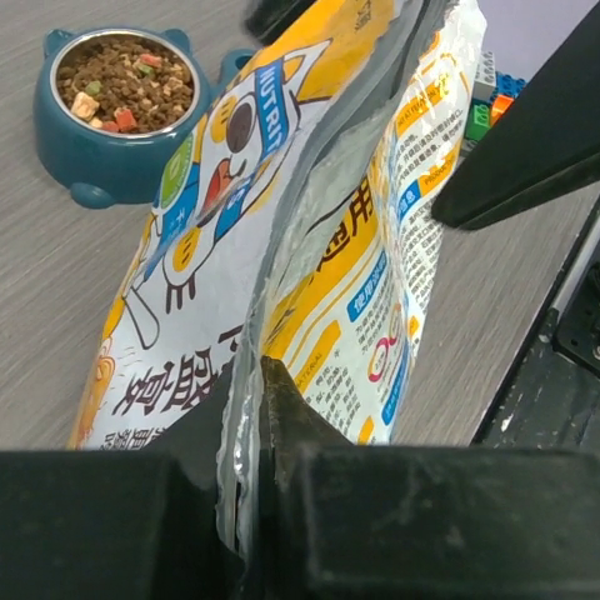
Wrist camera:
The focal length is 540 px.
Q1. What depth does the camera see the teal bowl seen at (108, 163) at?
A1. approx. 42.4 cm

Q2. Current distance from fingertips to the pet food seen at (123, 78)?
A2. approx. 36.2 cm

Q3. sideways move needed to align with the teal bowl seen at (108, 163)?
A3. 11.7 cm left

